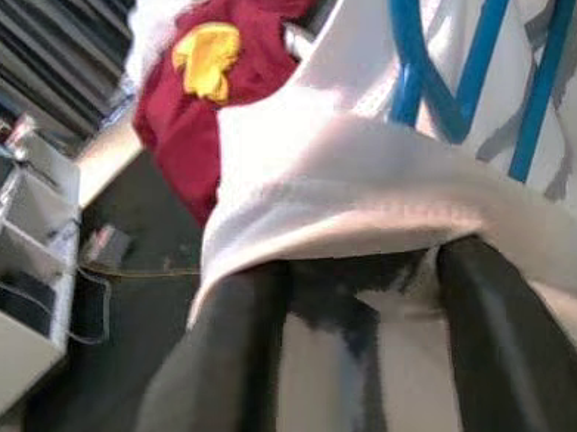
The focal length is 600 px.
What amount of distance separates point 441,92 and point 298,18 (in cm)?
111.2

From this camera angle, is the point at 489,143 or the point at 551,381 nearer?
the point at 551,381

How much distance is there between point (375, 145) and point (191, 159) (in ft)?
3.46

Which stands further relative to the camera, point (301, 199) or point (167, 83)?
point (167, 83)

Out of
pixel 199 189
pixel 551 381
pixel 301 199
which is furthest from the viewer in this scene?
pixel 199 189

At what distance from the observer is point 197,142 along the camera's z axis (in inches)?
44.33

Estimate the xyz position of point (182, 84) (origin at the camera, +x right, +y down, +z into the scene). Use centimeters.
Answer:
(-22.2, -27.4, 123.3)

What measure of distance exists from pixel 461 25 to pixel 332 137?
6.3 cm

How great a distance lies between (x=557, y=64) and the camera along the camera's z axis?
0.16 metres

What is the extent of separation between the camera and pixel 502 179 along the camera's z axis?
0.10 metres

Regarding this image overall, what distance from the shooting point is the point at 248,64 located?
1.14 meters

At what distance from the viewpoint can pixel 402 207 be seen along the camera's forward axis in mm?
92

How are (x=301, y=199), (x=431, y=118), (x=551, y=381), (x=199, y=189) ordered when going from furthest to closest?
(x=199, y=189)
(x=431, y=118)
(x=301, y=199)
(x=551, y=381)

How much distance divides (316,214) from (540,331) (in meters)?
0.04

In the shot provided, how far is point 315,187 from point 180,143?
1075 mm

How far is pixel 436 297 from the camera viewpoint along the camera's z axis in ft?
0.33

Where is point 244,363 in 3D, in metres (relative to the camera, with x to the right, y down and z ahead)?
(-0.005, 0.017, 0.071)

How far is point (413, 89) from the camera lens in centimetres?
10.9

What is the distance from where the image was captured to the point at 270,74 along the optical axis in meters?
1.07

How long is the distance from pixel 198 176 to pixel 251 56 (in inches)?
10.05

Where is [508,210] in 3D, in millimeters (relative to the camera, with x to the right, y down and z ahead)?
(36, -1, 98)

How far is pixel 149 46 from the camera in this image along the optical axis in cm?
149.7

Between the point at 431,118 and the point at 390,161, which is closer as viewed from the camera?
the point at 390,161
